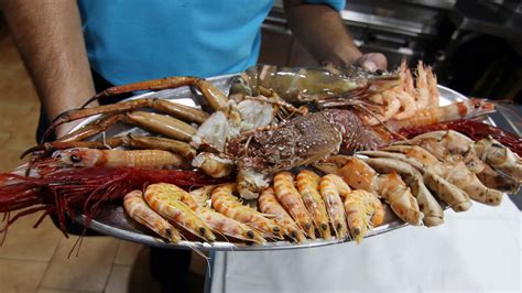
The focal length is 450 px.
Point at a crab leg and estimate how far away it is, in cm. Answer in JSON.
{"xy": [154, 104], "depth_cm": 70.7}
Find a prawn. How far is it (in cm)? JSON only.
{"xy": [116, 158], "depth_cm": 61.9}
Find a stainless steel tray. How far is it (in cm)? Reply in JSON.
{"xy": [144, 237], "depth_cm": 54.8}
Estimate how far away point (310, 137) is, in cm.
67.1
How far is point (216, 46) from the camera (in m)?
0.814
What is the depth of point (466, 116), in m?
0.833
